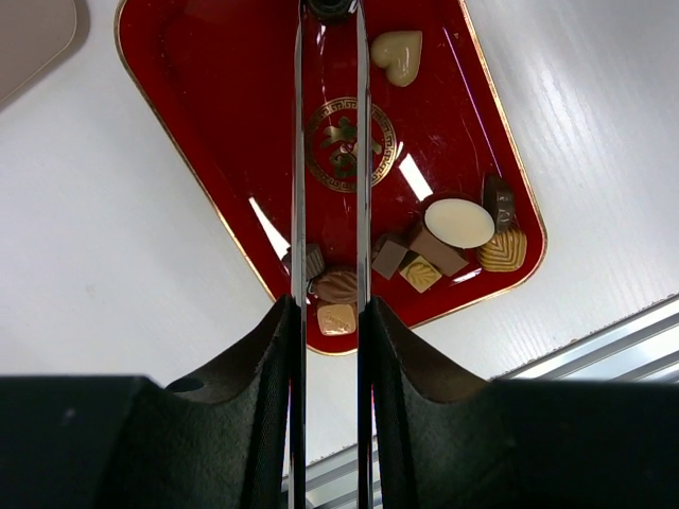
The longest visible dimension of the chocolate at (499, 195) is 3.2 cm.
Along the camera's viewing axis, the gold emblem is 24.5 cm out.
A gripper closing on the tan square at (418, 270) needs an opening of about 2.3 cm.
